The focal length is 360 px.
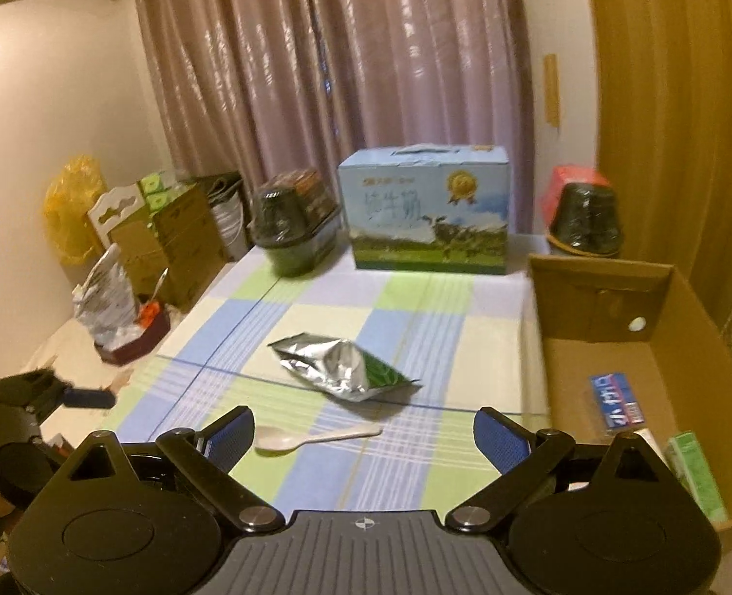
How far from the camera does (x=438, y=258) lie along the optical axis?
0.626 metres

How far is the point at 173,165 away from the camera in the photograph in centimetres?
177.4

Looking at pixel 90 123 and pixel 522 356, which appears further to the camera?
pixel 90 123

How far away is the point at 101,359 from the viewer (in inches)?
40.74

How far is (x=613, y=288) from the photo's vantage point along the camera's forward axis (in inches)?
15.31

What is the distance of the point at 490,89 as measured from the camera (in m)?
1.211

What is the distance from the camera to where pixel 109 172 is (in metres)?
1.472

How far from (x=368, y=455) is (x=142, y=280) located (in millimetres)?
1223

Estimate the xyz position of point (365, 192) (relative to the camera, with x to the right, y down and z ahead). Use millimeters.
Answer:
(-1, -176, 593)

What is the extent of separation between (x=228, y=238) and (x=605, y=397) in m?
1.624

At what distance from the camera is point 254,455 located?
38.7cm

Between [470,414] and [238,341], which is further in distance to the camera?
[238,341]

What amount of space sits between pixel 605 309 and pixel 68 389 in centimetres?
60.0

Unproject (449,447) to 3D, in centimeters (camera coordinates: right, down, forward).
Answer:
(9.1, 16.0, 36.3)

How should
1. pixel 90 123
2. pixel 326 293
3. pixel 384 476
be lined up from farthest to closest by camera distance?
pixel 90 123 > pixel 326 293 > pixel 384 476

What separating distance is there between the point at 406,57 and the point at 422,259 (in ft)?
3.651

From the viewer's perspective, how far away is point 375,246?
650 millimetres

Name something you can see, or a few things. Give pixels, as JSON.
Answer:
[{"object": "wooden door", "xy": [672, 133]}]
